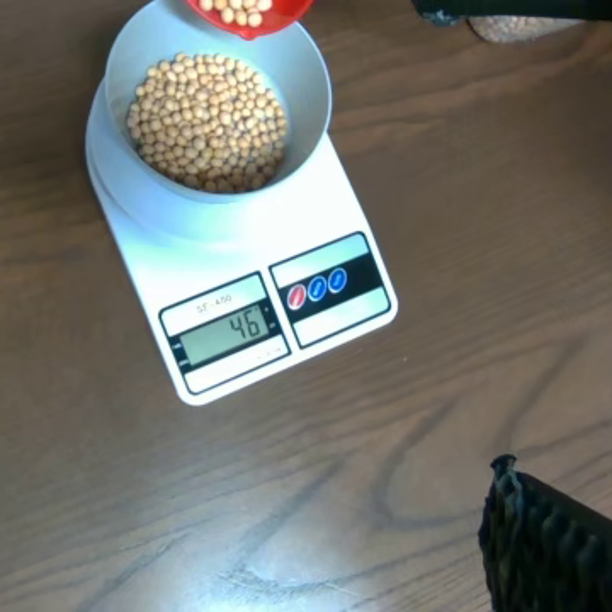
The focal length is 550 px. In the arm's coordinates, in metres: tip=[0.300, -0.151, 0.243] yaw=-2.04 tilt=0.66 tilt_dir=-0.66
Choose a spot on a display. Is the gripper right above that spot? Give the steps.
Display: at (238, 328)
Going straight down, the gripper lands at: (168, 437)
Gap right in the picture ≈ 0.041 m
Gap up in the picture ≈ 0.066 m
Picture right, in the arm's axes = (cos(yaw), sin(yaw)) = (cos(-2.04), sin(-2.04)) = (-0.452, -0.892)
Picture up, in the arm's axes = (-sin(yaw), cos(yaw)) = (0.892, -0.452)
Move = gap right × picture right + gap up × picture up = 0.041 × (-0.452, -0.892) + 0.066 × (0.892, -0.452) = (0.040, -0.066) m
Goal = tip + move = (0.300, -0.151) + (0.040, -0.066) = (0.340, -0.217) m
Distance to move = √(0.040² + (-0.066)²) = 0.077 m
Lined up (within 0.02 m)? 0.077 ≥ 0.02, so no
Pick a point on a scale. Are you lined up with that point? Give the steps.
Scale: at (257, 272)
Going straight down, the gripper lands at: (168, 437)
Gap right in the picture ≈ 0.051 m
Gap up in the picture ≈ 0.100 m
Picture right, in the arm's axes = (cos(yaw), sin(yaw)) = (cos(-2.04), sin(-2.04)) = (-0.452, -0.892)
Picture up, in the arm's axes = (-sin(yaw), cos(yaw)) = (0.892, -0.452)
Move = gap right × picture right + gap up × picture up = 0.051 × (-0.452, -0.892) + 0.100 × (0.892, -0.452) = (0.066, -0.091) m
Goal = tip + move = (0.300, -0.151) + (0.066, -0.091) = (0.366, -0.242) m
Distance to move = √(0.066² + (-0.091)²) = 0.112 m
Lined up (within 0.02 m)? 0.112 ≥ 0.02, so no
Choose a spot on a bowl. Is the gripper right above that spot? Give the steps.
Bowl: at (164, 33)
Going straight down, the gripper lands at: (168, 437)
Gap right in the picture ≈ -0.012 m
Gap up in the picture ≈ 0.224 m
Picture right, in the arm's axes = (cos(yaw), sin(yaw)) = (cos(-2.04), sin(-2.04)) = (-0.452, -0.892)
Picture up, in the arm's axes = (-sin(yaw), cos(yaw)) = (0.892, -0.452)
Move = gap right × picture right + gap up × picture up = -0.012 × (-0.452, -0.892) + 0.224 × (0.892, -0.452) = (0.205, -0.091) m
Goal = tip + move = (0.300, -0.151) + (0.205, -0.091) = (0.505, -0.242) m
Distance to move = √(0.205² + (-0.091)²) = 0.224 m
Lined up (within 0.02 m)? 0.224 ≥ 0.02, so no
